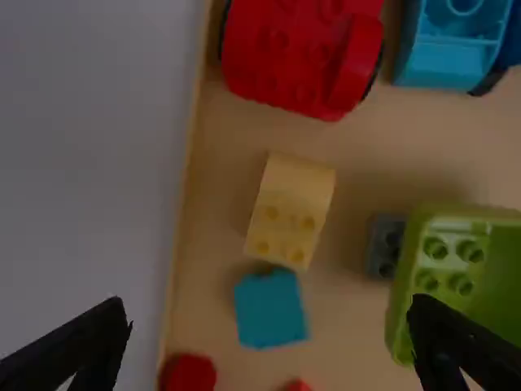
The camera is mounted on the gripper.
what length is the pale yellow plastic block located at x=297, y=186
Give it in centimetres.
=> roughly 5.0 centimetres
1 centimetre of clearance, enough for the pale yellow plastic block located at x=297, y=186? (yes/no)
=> no
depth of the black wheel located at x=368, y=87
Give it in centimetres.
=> roughly 12.3 centimetres
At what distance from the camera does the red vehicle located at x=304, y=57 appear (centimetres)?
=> roughly 11.9 centimetres
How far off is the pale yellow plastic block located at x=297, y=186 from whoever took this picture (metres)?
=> roughly 0.143 metres
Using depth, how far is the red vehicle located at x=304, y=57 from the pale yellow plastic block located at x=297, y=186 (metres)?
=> roughly 0.054 metres
